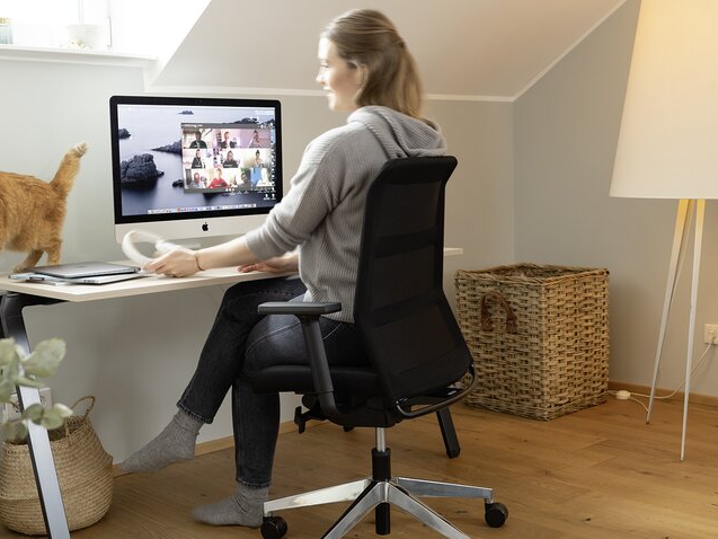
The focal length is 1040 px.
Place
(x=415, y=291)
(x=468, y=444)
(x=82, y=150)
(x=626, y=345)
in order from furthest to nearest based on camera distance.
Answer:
(x=626, y=345)
(x=468, y=444)
(x=82, y=150)
(x=415, y=291)

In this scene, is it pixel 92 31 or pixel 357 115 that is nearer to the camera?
pixel 357 115

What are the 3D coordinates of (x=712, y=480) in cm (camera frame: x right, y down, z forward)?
(101, 61, 293)

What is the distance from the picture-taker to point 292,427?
3.64 m

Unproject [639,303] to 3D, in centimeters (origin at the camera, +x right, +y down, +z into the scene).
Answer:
(110, 13, 402)

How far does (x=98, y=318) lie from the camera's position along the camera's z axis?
3.09 metres

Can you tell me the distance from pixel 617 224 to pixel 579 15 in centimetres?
82

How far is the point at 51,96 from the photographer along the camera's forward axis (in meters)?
2.93

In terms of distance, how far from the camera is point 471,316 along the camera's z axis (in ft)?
12.6

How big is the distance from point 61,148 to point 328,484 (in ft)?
4.02

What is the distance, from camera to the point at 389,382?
2.18 metres

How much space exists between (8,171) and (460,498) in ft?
4.99

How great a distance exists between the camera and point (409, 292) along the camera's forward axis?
7.56 ft

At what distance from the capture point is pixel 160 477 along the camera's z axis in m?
3.13

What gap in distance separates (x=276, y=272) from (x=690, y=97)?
4.52ft

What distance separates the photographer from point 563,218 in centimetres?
421

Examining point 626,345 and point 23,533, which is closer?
point 23,533

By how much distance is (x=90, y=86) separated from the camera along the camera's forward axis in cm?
302

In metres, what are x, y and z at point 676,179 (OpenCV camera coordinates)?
(0.96, -0.27, 3.10)

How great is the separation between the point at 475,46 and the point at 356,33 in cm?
146

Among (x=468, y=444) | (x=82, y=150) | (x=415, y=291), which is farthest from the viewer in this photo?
(x=468, y=444)

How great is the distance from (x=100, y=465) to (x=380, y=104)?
1.20m

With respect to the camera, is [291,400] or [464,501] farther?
[291,400]
